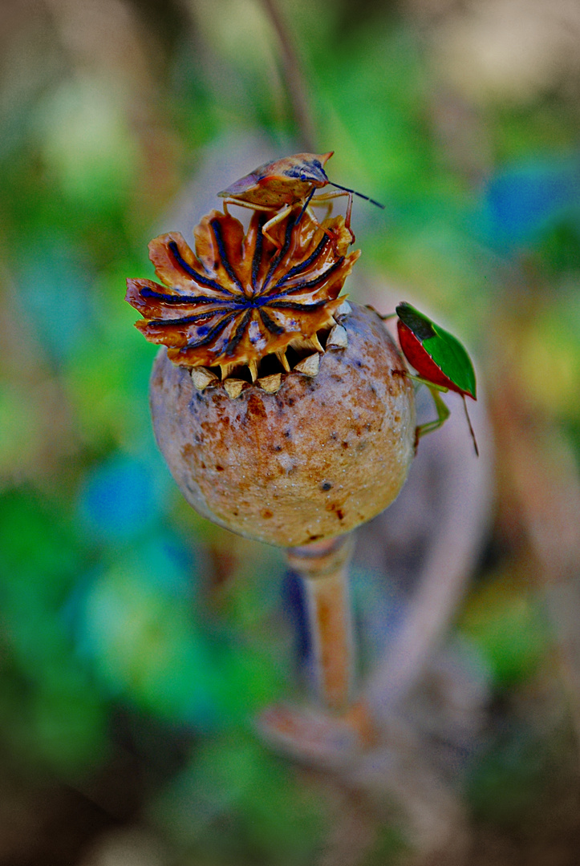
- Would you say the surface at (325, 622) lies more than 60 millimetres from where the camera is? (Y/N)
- Y
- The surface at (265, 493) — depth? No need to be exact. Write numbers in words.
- one hundred millimetres
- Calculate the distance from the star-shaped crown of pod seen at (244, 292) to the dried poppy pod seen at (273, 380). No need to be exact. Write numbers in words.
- ten millimetres
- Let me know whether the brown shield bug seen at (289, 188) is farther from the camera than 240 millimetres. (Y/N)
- N
